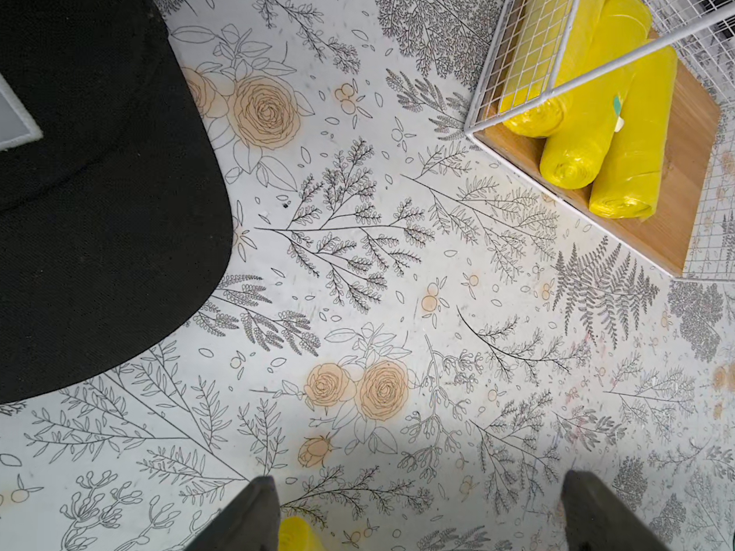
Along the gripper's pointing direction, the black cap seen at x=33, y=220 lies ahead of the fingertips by 3.6 inches.
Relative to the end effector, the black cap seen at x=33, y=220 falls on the left.
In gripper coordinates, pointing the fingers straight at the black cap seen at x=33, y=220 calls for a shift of 6.2 inches to the left and 1.2 inches up.
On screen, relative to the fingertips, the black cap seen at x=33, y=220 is higher.
